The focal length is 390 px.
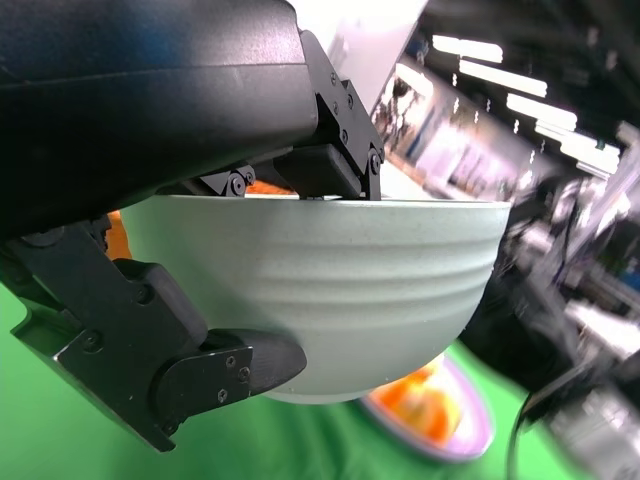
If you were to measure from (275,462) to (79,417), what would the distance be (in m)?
0.138

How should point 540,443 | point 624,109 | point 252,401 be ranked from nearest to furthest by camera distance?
point 252,401 → point 540,443 → point 624,109

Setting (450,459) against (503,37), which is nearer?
(450,459)

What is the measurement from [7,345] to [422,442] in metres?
0.335

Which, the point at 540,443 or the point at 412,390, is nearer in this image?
the point at 412,390

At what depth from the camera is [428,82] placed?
5.533 metres

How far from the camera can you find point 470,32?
5.485m

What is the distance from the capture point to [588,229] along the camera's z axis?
2469 mm

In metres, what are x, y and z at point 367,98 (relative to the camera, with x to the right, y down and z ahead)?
(0.146, -0.518, 1.415)

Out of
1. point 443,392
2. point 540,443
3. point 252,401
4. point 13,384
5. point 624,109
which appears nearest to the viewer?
point 13,384

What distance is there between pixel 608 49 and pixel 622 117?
0.992 meters

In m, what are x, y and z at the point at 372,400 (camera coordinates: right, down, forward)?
(0.043, 0.150, 0.369)

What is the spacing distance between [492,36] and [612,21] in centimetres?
143.0

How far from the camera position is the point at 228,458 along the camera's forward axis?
10.76 inches

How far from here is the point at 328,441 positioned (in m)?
0.328

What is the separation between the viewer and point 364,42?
1.493 m

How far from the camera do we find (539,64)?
540.7 centimetres

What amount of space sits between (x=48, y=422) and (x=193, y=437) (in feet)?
0.291

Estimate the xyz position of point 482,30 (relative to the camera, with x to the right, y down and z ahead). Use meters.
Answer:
(2.188, -2.972, 5.453)

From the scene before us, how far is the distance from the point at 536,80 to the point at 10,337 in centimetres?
644.4

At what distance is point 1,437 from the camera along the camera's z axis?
0.216 meters

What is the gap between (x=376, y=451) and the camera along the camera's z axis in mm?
344
